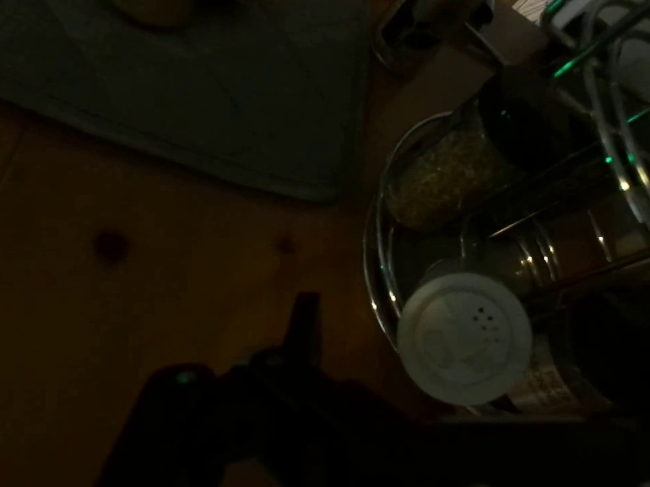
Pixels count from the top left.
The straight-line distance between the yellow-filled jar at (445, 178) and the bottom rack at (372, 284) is 61 millimetres.
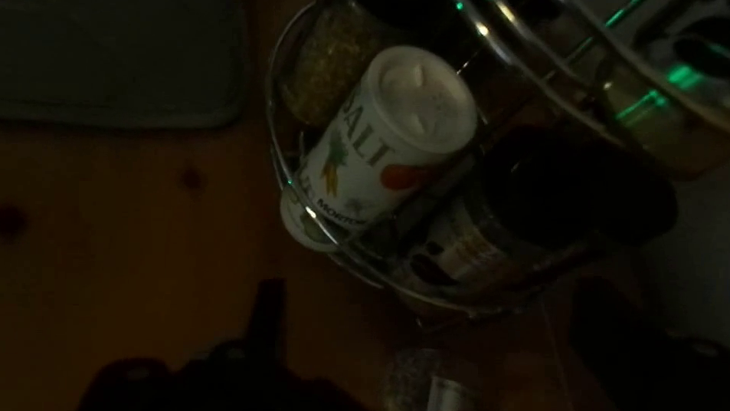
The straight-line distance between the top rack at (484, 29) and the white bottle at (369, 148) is 55 millimetres.
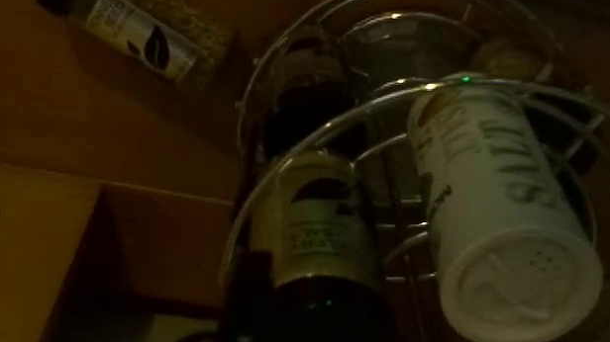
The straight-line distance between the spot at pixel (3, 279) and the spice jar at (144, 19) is 144 millimetres.
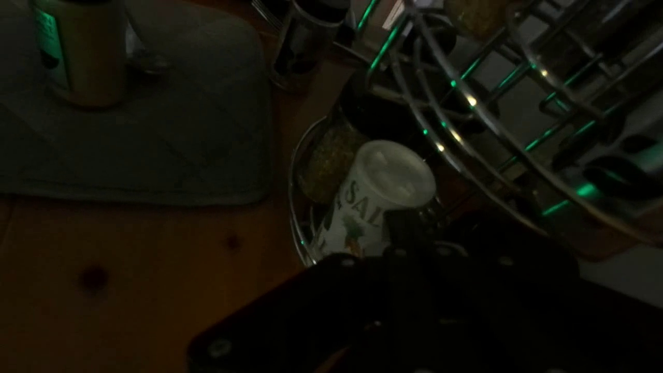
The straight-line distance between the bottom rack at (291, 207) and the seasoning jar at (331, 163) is 36 millimetres.
